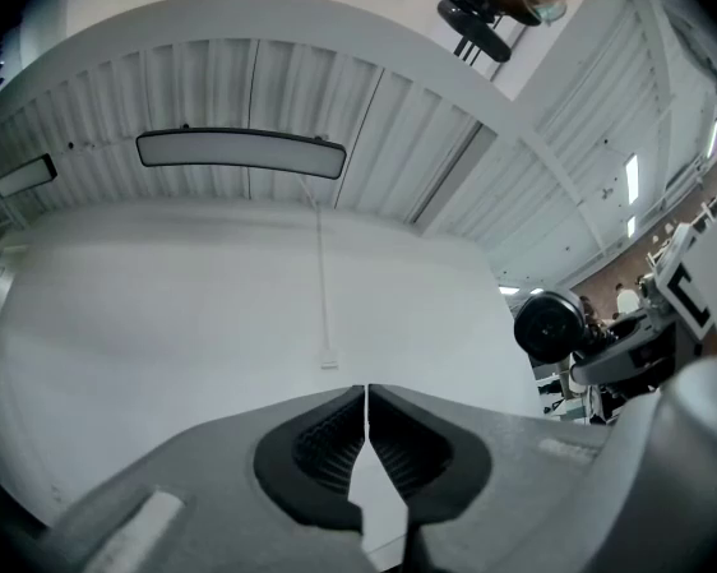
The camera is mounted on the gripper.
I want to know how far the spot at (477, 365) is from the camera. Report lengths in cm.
Roughly 144.9 cm.

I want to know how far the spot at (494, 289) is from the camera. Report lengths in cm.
Roughly 221.6 cm.

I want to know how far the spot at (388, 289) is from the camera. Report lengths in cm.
Roughly 161.0 cm.

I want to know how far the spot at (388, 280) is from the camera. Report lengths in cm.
Roughly 166.5 cm.

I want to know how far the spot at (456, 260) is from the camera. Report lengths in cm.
Roughly 221.3 cm.

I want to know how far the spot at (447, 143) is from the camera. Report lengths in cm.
Roughly 142.0 cm.

